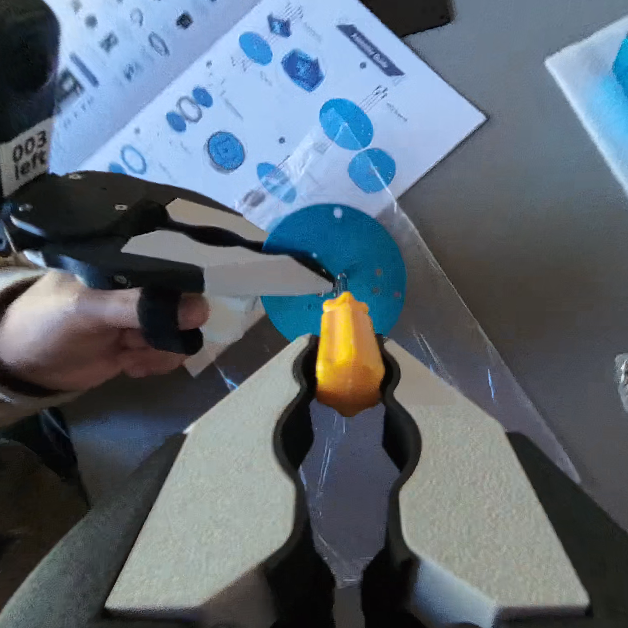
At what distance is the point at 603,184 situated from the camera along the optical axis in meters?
0.313

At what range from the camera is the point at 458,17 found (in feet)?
1.256

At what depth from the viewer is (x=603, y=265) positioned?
29.6 centimetres

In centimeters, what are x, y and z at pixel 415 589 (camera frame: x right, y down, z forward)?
(1.6, 4.3, 6.3)

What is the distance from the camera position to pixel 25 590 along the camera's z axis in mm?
63

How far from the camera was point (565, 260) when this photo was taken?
304 millimetres

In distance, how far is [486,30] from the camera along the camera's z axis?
37.3 cm

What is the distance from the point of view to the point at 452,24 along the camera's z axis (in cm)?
38.2

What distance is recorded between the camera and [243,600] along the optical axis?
61 millimetres

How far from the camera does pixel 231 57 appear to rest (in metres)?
0.425

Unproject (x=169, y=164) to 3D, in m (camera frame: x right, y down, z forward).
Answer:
(-0.112, -0.112, 0.412)

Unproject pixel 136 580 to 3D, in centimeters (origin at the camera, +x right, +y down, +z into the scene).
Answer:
(-2.5, 3.9, 6.3)
